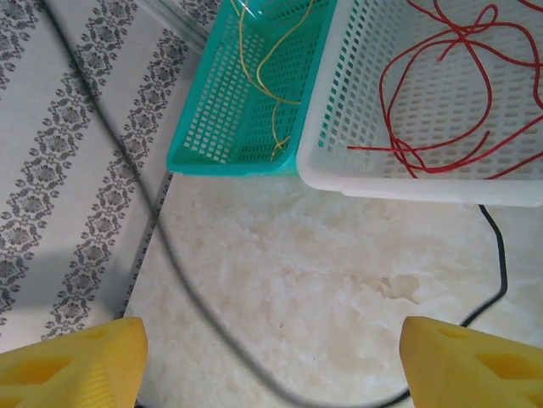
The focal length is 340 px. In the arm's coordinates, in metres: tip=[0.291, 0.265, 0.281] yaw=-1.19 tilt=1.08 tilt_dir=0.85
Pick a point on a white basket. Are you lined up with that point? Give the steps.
White basket: pixel (442, 102)
Where the gripper would land if it went straight down: (479, 357)
Error right in the picture ≈ 0.030 m (measured parallel to the ground, though from here the point appears left of the landing spot)
Error up in the picture ≈ 0.254 m
Picture right, in the arm's axes = (cos(yaw), sin(yaw)) = (cos(-1.19), sin(-1.19)) = (0.372, -0.928)
Picture up, in the arm's axes = (-sin(yaw), cos(yaw)) = (0.928, 0.372)
Move = error right * picture right + error up * picture up = 0.030 * (0.372, -0.928) + 0.254 * (0.928, 0.372) = (0.247, 0.067) m
Target = tip + move = (0.291, 0.265) + (0.247, 0.067) = (0.538, 0.332) m
Distance to move = sqrt(0.247^2 + 0.067^2) = 0.256 m
Lined up (within 0.02 m)? 0.256 >= 0.02, so no
